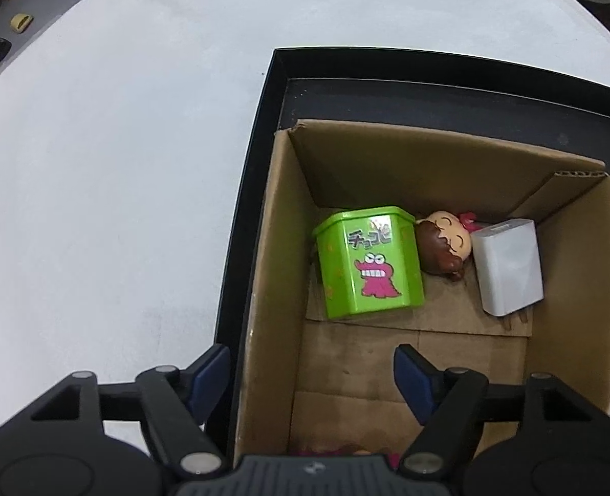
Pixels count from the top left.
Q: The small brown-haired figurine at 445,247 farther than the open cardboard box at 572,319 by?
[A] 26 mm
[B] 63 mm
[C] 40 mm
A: [C]
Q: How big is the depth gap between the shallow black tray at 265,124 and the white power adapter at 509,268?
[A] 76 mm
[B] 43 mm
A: [A]
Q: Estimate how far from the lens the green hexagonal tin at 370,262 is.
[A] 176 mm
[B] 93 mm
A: [A]
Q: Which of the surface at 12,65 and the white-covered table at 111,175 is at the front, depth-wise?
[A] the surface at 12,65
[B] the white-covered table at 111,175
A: [B]
